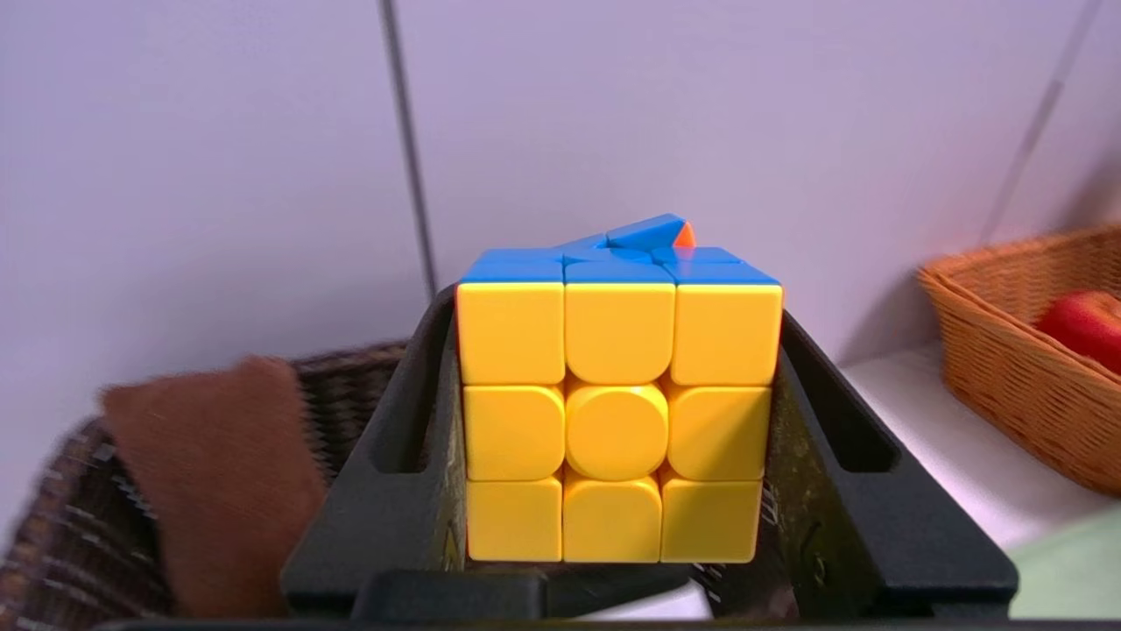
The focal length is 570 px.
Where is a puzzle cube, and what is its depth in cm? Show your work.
Position in the image: (618, 421)
Edge pixels: (565, 433), (668, 431)
Span in pixels = √((668 - 565)² + (433 - 431)²) = 103 px
Real span ≈ 2.1 cm
Depth = focal length · real span / span in pixels = 570 · 2.1 / 103 = 11.6 cm
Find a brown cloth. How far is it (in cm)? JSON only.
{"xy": [219, 481], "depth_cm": 21.1}
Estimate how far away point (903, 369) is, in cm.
43.9
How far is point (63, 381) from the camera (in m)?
0.254
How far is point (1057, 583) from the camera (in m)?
0.288
